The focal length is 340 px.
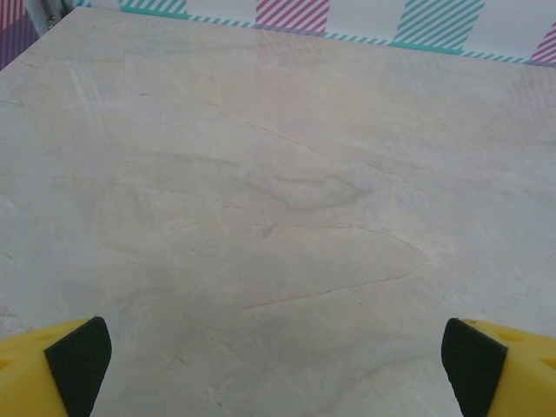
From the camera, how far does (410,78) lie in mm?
355

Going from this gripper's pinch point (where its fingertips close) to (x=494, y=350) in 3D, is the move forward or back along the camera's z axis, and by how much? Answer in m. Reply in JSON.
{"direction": "back", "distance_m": 0.020}

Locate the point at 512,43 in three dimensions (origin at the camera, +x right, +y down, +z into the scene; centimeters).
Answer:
(29.1, -20.2, 41.1)

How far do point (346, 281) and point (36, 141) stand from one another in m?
0.246

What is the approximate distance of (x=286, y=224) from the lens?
22.2 centimetres

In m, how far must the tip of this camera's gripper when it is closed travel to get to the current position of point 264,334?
0.089

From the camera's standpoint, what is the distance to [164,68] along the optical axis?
0.332m

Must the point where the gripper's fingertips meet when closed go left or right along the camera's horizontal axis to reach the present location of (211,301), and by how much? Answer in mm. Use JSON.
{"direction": "left", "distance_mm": 34}

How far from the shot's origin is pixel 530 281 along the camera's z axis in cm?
20.9

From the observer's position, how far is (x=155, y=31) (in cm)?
37.8

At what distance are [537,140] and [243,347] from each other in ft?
1.028

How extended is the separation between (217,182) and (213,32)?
23.5 cm

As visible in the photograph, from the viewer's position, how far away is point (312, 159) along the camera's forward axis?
0.264m

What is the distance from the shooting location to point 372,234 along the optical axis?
8.76 inches

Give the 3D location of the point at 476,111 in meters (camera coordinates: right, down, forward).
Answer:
(0.195, -0.094, 0.324)

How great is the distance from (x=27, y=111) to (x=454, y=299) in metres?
0.342

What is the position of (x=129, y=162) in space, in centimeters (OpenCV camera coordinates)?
(-10.4, -3.4, 24.7)

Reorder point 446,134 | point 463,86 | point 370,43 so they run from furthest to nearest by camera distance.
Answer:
point 370,43 → point 463,86 → point 446,134

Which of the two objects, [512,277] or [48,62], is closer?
[512,277]

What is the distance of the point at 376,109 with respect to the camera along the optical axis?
31.4 centimetres

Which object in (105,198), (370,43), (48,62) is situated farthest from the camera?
(370,43)

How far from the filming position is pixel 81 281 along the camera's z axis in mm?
186

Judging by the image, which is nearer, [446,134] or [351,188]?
[351,188]

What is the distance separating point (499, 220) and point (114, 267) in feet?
0.841

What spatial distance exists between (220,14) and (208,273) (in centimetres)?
35.7

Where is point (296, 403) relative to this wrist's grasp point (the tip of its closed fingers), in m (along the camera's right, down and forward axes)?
(0.010, 0.055, 0.064)
